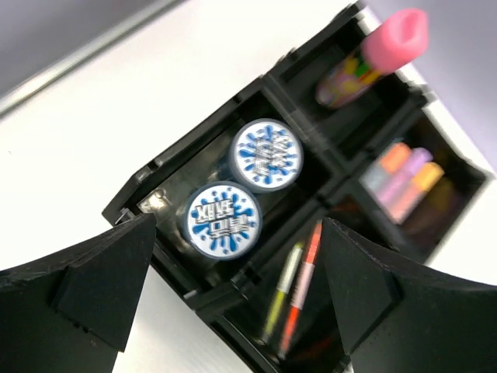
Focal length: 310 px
From the image, the width of the round blue-splash tin at x=223, y=214 is estimated at 63 mm.
Measured point to point, the round blue-splash tin at x=223, y=214 and the yellow-green pen at x=290, y=267 are 119 mm apart.
Weighing the round blue-splash tin at x=223, y=214 against the yellow-green pen at x=290, y=267 for camera distance, the nearer is the round blue-splash tin.
